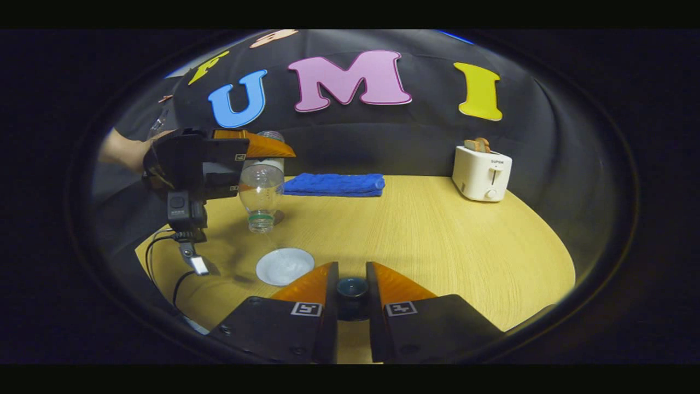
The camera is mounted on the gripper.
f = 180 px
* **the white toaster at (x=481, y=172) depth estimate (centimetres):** 36.5
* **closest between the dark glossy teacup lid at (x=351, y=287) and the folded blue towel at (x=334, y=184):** dark glossy teacup lid
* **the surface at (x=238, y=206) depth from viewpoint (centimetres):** 57.0
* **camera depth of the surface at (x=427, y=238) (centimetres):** 33.0
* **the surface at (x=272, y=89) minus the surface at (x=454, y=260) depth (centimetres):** 19.4
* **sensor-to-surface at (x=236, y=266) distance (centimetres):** 29.5
